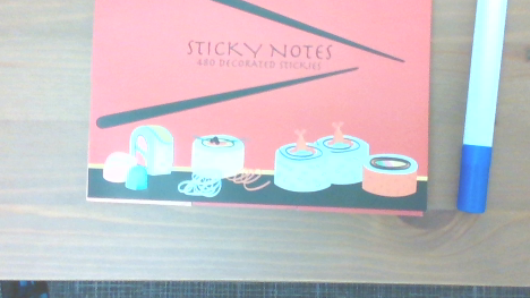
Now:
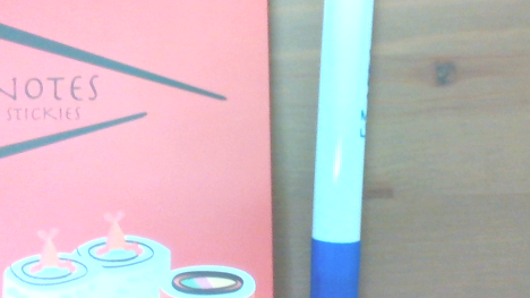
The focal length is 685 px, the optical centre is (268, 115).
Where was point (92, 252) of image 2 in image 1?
[325, 143]
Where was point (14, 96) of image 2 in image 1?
[284, 55]
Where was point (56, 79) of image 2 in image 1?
[308, 46]
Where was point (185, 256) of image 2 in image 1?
[377, 148]
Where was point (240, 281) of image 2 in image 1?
[409, 164]
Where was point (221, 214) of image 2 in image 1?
[399, 126]
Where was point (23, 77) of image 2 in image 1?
[290, 44]
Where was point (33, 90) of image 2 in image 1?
[295, 52]
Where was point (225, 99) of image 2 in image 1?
[404, 62]
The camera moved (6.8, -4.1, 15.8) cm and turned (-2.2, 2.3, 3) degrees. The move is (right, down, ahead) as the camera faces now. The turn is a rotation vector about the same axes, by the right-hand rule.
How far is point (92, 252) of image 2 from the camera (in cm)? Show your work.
In image 1: (325, 143)
Lens distortion: small
Corrected for the turn = (325, 143) rotated by (2.2, -2.3, -3) degrees = (298, 114)
Shift in x = 298 − 92 = 206 px
Pixels from centre = 298 − 268 = 30 px
Depth = (focal length × move right − pixels from centre × move ahead) ÷ shift = (685 × 6.8 − 30 × 15.8) ÷ 206 = (4658 − 474) ÷ 206 = 4184 ÷ 206 = 20.3 cm
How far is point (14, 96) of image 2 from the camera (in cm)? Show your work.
In image 1: (284, 55)
Lens distortion: small
Corrected for the turn = (284, 55) rotated by (2.2, -2.3, -3) degrees = (253, 28)
Shift in x = 253 − 14 = 239 px
Pixels from centre = 253 − 268 = -15 px
Depth = (focal length × move right − pixels from centre × move ahead) ÷ shift = (685 × 6.8 − (-15) × 15.8) ÷ 239 = (4658 − (-237)) ÷ 239 = 4895 ÷ 239 = 20.5 cm
